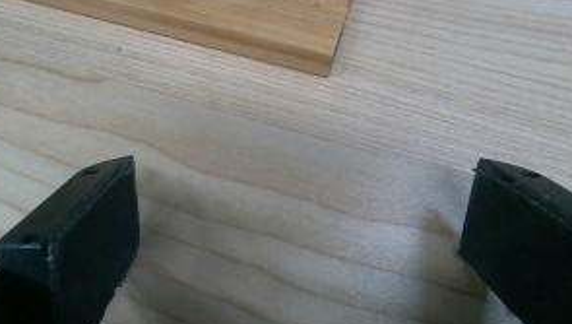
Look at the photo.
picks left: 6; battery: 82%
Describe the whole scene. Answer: Two dark gripper fingers come in from the lower left and lower right over a light wooden surface with visible grain. Part of a yellowish-brown wooden board lies at the top of the view. Nothing is between the fingers.
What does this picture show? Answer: It shows a gripper's two black fingers over a pale wooden surface, with the corner of a wooden board at the top.
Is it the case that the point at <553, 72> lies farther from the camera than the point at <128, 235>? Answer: Yes
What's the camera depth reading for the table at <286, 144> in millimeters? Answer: It's 116 mm away.
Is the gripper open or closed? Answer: It is open.
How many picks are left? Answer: There are 6 picks left.
